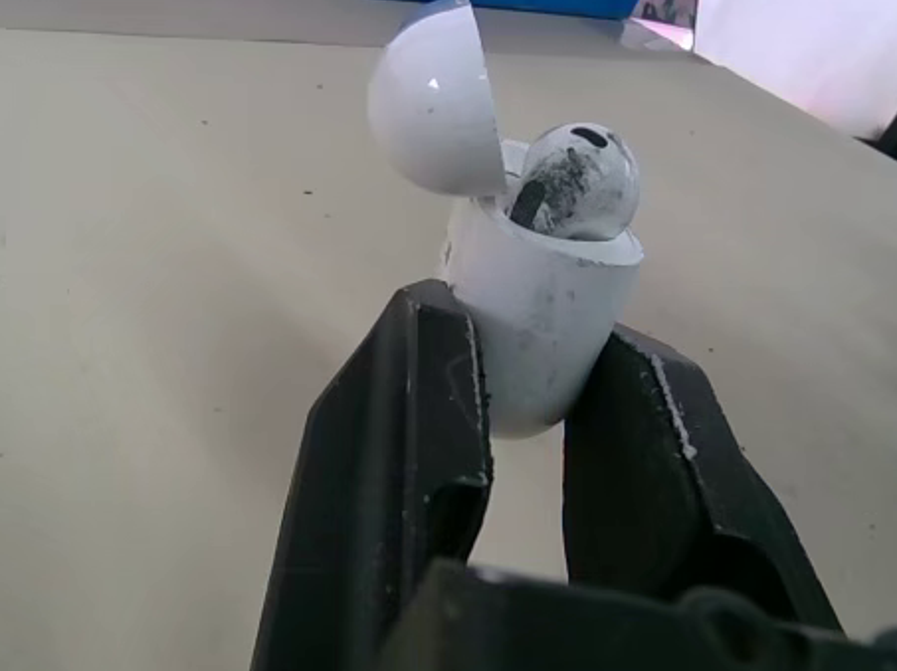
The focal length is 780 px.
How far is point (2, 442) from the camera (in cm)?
14.0
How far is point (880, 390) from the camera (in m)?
0.277
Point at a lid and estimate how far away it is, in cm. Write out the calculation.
Pixel: (434, 121)
Edges: (411, 16), (448, 193)
Apparent size = sqrt((448 - 411)**2 + (193 - 16)**2) = 181 px
True size ~ 1.9 cm
Distance from the camera = focal length * true size / apparent size = 780 * 1.9 / 181 = 8.2 cm
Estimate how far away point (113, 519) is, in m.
0.133
